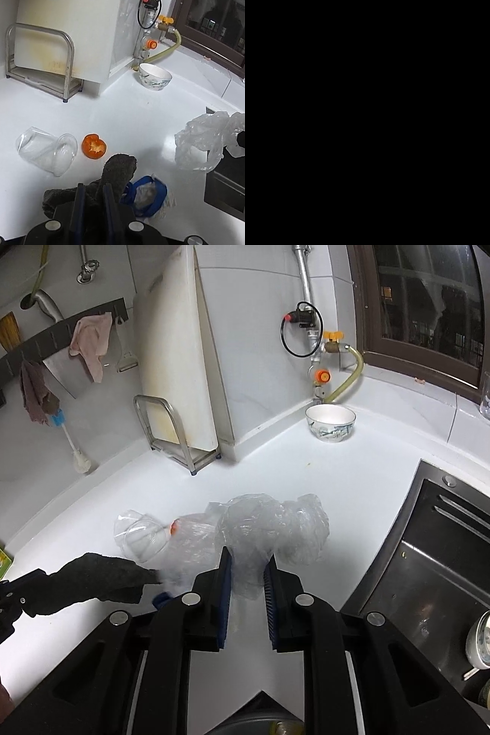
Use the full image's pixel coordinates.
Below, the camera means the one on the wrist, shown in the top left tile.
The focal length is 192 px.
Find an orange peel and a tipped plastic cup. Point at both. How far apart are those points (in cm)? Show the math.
Orange peel: pixel (94, 146), depth ≈ 33.5 cm
Tipped plastic cup: pixel (47, 149), depth ≈ 34.2 cm
Offset in the image plane ≈ 8.5 cm
Depth offset = 34.2 − 33.5 = 0.7 cm
Straight-line distance = √(offset in the image plane² + depth offset²) = √(8.5² + 0.7²) = 8.5 cm
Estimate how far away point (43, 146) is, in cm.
34.7
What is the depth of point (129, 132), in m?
0.421
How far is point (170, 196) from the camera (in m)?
0.317
